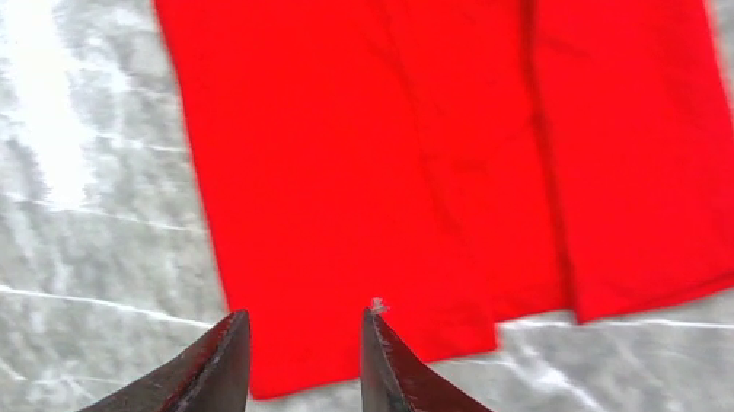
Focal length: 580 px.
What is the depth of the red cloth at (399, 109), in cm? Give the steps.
Real span ~ 25.4 cm
Opposite edges: (194, 158), (711, 35)
Span in pixels = sqrt((711 - 194)**2 + (158 - 35)**2) = 531 px
Distance from the camera = focal length * real span / span in pixels = 580 * 25.4 / 531 = 27.7 cm
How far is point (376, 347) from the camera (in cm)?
11.8
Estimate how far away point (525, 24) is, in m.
0.271
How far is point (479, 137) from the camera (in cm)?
26.9
